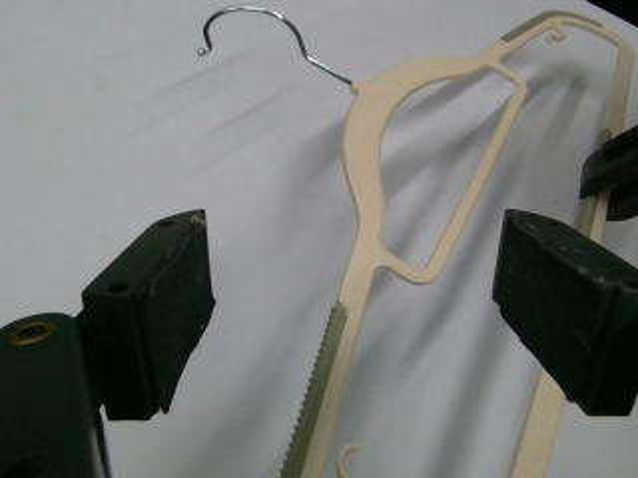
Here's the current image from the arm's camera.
Which is closer to the camera if you compare pixel <178, 142> and pixel <154, 323>?
pixel <154, 323>
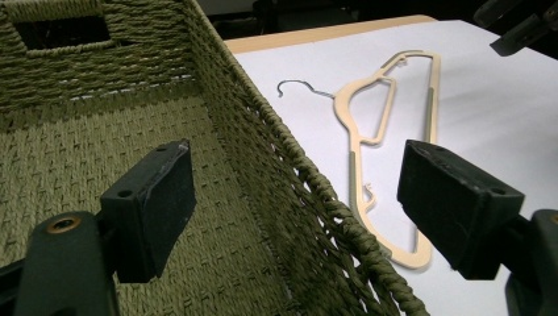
Which is closer to the camera if you compare pixel <341, 107> and pixel <195, 229>?
pixel <195, 229>
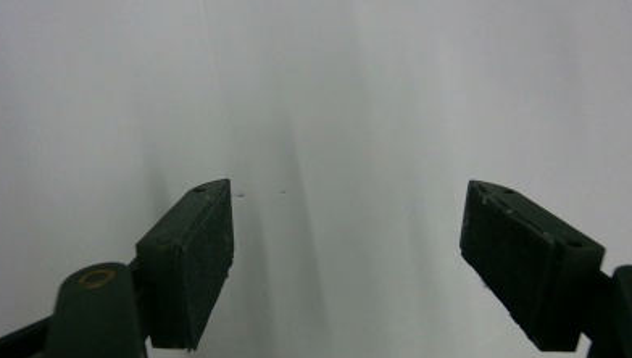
Which is closer to the camera if you compare pixel <113, 339> and pixel <39, 113>?
pixel <113, 339>
